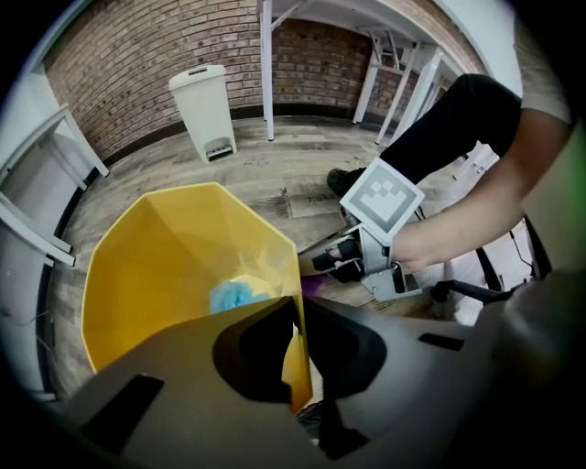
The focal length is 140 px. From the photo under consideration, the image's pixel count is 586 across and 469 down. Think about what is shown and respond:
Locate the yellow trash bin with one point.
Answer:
(166, 267)

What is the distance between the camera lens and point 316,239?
413 mm

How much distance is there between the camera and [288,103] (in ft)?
2.720

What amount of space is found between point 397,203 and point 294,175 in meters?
0.487

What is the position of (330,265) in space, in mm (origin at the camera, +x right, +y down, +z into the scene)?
(44, 42, 161)

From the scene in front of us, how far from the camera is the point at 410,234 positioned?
13.0 centimetres

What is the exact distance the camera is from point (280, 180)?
1.726 ft

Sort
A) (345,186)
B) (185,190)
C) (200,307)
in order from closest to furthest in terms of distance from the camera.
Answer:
(185,190)
(200,307)
(345,186)

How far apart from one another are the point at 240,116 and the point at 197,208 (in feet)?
3.739

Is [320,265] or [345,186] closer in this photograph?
[320,265]

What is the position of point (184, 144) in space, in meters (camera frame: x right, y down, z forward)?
(-0.718, -0.571, 0.677)

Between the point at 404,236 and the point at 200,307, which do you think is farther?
the point at 200,307

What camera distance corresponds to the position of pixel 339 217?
45.9 cm

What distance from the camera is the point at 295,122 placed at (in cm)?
83.6

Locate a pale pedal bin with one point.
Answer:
(203,109)

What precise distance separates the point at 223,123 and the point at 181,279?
635 mm

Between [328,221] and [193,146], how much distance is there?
2.959 feet

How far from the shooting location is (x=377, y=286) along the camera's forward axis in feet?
0.486

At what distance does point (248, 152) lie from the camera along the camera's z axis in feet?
2.020
